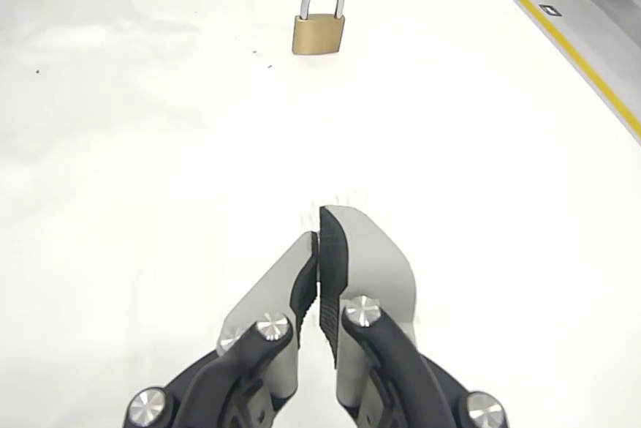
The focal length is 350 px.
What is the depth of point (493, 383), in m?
0.20
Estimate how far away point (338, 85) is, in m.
0.30
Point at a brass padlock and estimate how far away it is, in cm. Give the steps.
Location: (319, 32)
Opposite edges: (298, 15), (344, 18)
Size in the image = sqrt((344 - 298)**2 + (18 - 15)**2) = 46 px
Real size ~ 4.1 cm
Depth = focal length * real size / size in the image = 350 * 4.1 / 46 = 31.2 cm
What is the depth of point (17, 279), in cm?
19.5
